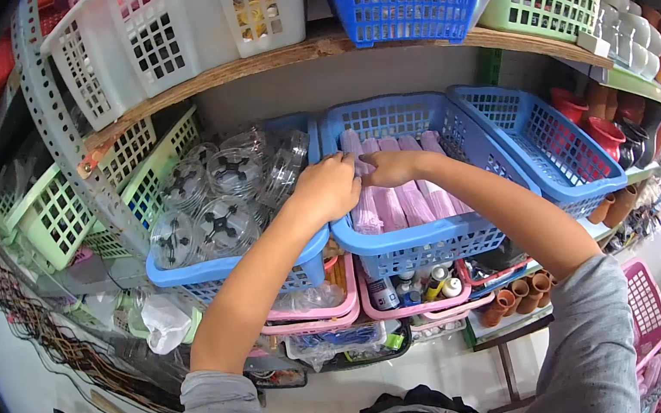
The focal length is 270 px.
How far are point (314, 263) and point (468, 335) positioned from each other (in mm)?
1152

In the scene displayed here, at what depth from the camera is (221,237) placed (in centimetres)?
33.8

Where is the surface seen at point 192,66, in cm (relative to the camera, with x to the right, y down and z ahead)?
(-14.6, -14.3, 21.7)

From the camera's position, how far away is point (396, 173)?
0.318 metres

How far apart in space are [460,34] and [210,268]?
0.378 m

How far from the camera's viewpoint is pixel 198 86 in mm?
234

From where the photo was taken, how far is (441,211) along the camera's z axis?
0.429 metres

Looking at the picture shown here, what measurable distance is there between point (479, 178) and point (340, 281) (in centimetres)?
50.7

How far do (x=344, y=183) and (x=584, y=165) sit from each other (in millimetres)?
594

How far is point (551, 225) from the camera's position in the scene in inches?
7.23

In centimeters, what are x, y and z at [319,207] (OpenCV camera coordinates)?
(-1.2, 0.1, 28.4)

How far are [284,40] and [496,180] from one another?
0.832 feet

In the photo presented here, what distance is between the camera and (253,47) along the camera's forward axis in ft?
0.705

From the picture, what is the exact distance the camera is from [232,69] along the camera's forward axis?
229 millimetres

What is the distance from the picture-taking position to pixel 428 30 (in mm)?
169

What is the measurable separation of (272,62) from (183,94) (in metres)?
0.106

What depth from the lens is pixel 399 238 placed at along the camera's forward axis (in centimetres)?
30.1

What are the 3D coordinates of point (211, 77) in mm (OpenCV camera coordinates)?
(-127, -132, 230)
